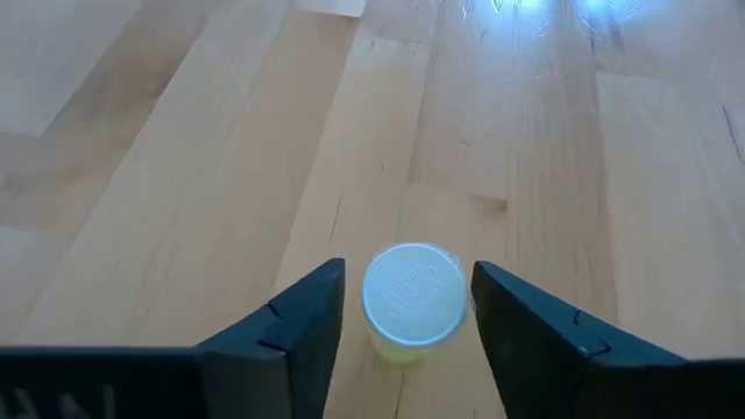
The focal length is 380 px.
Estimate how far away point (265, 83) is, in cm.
21.2
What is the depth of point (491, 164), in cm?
18.7
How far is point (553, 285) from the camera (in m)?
0.16
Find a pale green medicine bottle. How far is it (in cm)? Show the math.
Position in the image: (414, 296)
Edges: (364, 307), (467, 298)
Apparent size = √((467 − 364)² + (307 − 298)²) = 103 px
Actual size ≈ 2.5 cm
Depth = focal length × actual size ÷ apparent size = 380 × 2.5 ÷ 103 = 9.2 cm
